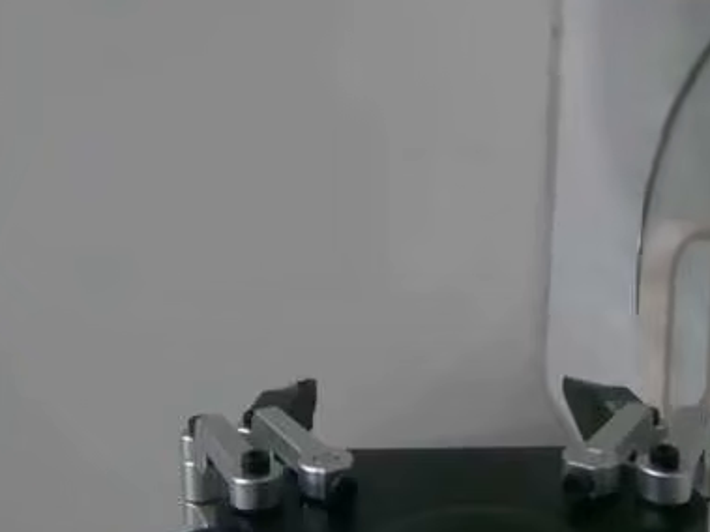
Is it the spot at (19, 368) or the spot at (669, 281) that's closer to the camera?

spot at (669, 281)

Need to know the nearer one: the spot at (583, 229) or the spot at (310, 289).

spot at (583, 229)

Distance of the spot at (310, 289) relative to the spot at (25, 162) (mm)? Just the number.

276

